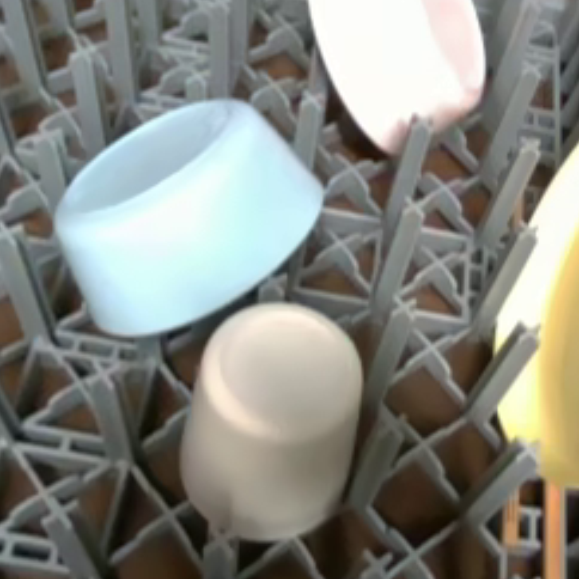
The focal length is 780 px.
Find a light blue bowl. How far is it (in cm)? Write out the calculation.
Pixel: (187, 211)
Endpoints: (79, 285), (288, 146)
Size in the image = √((288 - 79)² + (285 - 146)²) = 251 px
True size ≈ 10.2 cm
Distance from the camera = focal length × true size / size in the image = 780 × 10.2 / 251 = 31.7 cm
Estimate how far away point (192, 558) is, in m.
0.331
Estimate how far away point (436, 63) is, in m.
0.376
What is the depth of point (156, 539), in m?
0.343
